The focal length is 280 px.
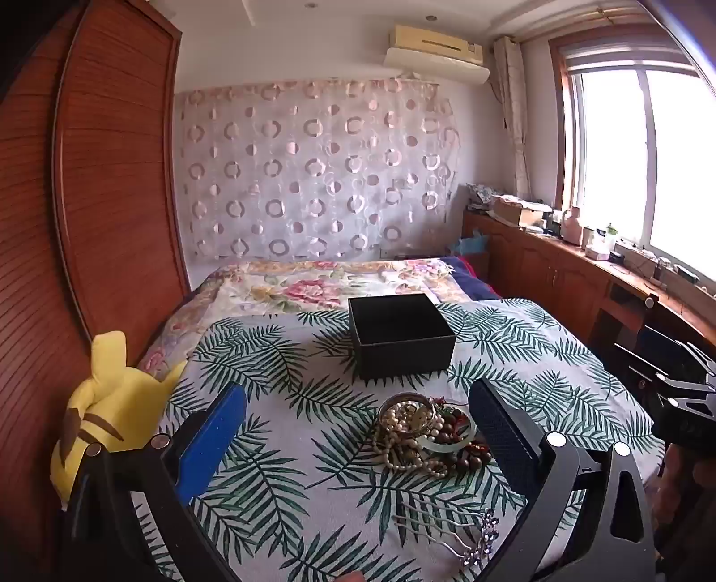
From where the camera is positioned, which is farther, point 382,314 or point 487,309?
point 487,309

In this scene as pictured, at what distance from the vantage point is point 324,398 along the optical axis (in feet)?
1.07

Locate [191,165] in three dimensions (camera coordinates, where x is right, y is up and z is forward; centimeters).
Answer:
(-133.8, 112.1, 171.1)

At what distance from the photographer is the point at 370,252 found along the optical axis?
2314mm

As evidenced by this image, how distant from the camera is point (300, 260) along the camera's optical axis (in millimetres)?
2247

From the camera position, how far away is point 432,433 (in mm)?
263

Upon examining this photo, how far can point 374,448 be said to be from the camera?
0.26m

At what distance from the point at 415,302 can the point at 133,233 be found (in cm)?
103.6

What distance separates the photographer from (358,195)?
2081 millimetres

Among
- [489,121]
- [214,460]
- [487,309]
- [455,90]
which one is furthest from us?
[489,121]

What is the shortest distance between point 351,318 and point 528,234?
5.370ft

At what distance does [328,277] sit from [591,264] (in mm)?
1413

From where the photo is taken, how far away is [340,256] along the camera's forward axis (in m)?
2.29

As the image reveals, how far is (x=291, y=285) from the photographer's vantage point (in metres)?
1.34

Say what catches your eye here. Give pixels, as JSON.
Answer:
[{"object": "black box", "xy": [400, 336]}]

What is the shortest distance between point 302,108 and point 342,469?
2.25 m

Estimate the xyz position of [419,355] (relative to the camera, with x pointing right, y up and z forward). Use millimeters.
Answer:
(79, -65, 344)

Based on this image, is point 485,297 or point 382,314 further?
point 485,297
